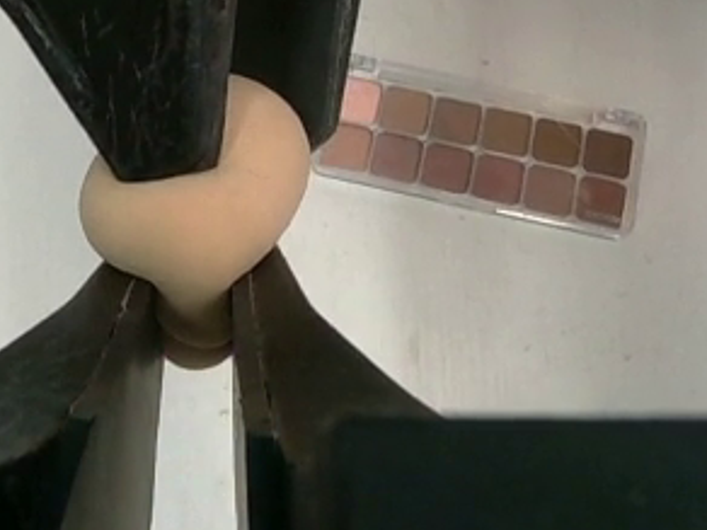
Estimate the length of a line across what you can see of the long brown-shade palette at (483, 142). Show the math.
True span ≈ 5.0 cm
Edge pixels: (471, 206), (494, 93)
Span in pixels = sqrt((494 - 471)^2 + (206 - 93)^2) = 115 px
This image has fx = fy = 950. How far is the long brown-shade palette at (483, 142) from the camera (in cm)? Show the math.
Distance from the camera = focal length * true span / span in pixels = 950 * 5.0 / 115 = 41.3 cm
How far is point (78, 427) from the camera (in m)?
0.072
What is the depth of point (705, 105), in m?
0.396
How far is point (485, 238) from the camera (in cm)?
38.5
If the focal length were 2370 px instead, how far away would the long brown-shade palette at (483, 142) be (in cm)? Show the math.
Distance from the camera = focal length * true span / span in pixels = 2370 * 5.0 / 115 = 103.0 cm
